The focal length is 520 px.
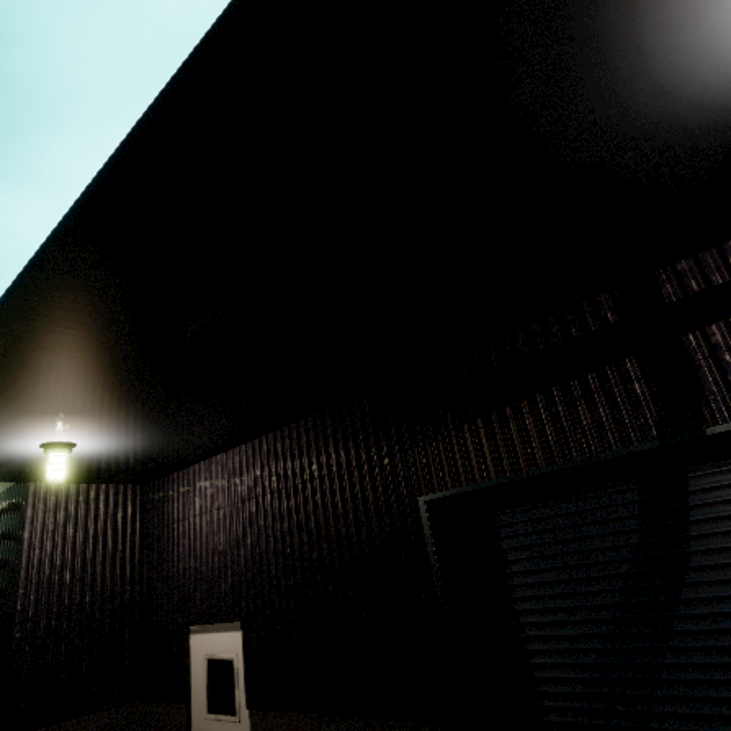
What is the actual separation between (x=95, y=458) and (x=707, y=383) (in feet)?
24.2

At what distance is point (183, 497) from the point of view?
8704 millimetres

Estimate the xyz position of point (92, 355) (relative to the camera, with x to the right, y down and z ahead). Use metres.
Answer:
(-2.37, -0.09, 4.37)

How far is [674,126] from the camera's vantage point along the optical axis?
2938mm

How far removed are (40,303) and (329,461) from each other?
401 cm

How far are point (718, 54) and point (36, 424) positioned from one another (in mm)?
6631

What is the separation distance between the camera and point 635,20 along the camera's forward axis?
226cm

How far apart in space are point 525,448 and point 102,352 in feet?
12.9

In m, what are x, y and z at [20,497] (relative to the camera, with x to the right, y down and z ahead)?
(-5.62, 2.13, 8.23)

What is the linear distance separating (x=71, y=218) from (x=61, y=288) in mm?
762

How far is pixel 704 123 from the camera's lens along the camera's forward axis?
2956mm

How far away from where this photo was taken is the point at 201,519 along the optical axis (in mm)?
8258

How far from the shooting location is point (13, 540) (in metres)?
8.06

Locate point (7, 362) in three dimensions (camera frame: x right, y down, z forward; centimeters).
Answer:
(-304, -3, 423)

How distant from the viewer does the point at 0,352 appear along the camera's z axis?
4.05 m

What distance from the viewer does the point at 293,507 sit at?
6.96m

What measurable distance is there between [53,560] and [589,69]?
9289mm

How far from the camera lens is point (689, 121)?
292cm
